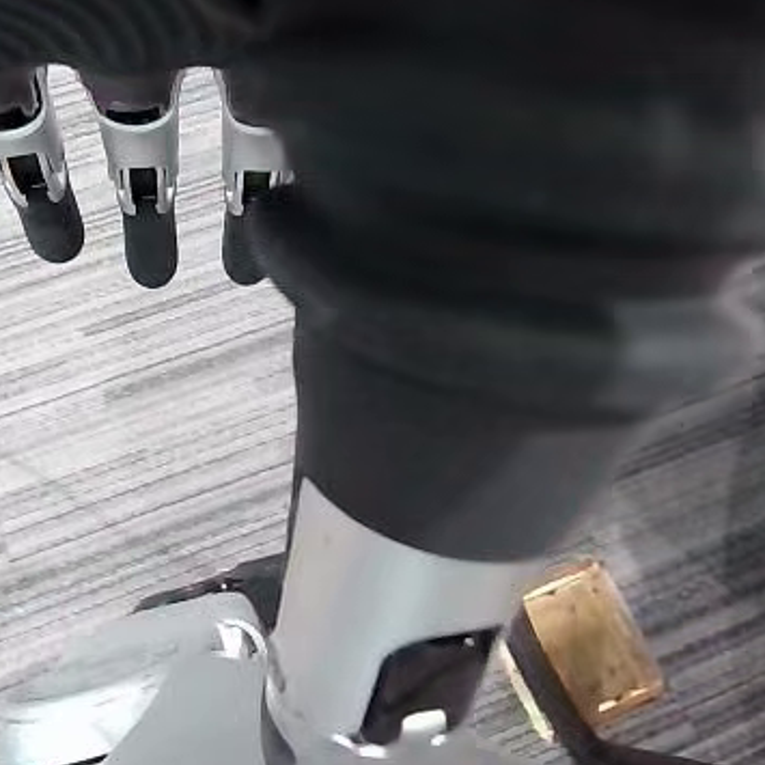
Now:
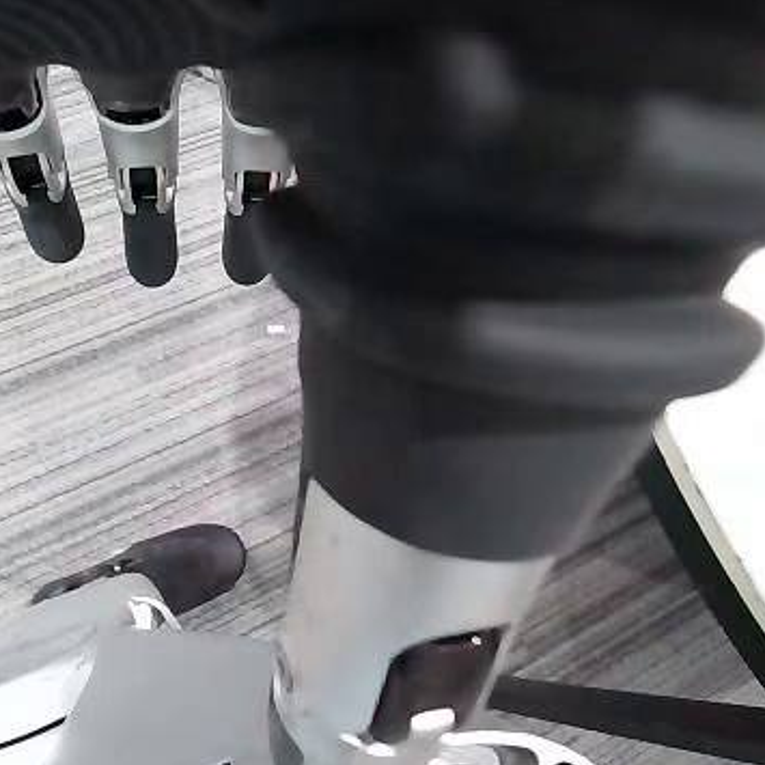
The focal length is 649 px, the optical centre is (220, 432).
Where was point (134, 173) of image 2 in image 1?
on the gripper
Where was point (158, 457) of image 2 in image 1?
[271, 473]
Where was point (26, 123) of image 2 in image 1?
on the gripper
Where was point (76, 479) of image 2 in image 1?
[185, 489]
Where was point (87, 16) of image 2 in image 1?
on the gripper
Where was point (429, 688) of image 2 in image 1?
on the gripper
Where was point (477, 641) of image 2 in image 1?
on the gripper
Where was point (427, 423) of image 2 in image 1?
on the gripper
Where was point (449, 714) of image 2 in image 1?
on the gripper
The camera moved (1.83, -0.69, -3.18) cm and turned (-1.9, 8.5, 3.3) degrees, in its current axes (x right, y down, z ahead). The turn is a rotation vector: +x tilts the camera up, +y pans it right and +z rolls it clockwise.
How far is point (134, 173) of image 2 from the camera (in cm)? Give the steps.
Match in image 1: it moves with the camera, so can't triangulate
Estimated depth ≈ 16.8 cm
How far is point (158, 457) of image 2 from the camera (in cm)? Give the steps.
Match in image 1: (271, 473)
Lens distortion: small
With the camera's turn undone = (271, 473) rotated by (1.9, -8.5, -3.3) degrees = (176, 451)
Parallax in x = 176 - 158 = 18 px
Pixels from centre = 176 - 220 = -44 px
Depth = (focal length × move right - pixels from centre × move ahead) / parallax = (649 × 1.83 - (-44) × (-3.18)) / 18 = (1187.67 - 139.92) / 18 = 1047.75 / 18 = 58.2 cm
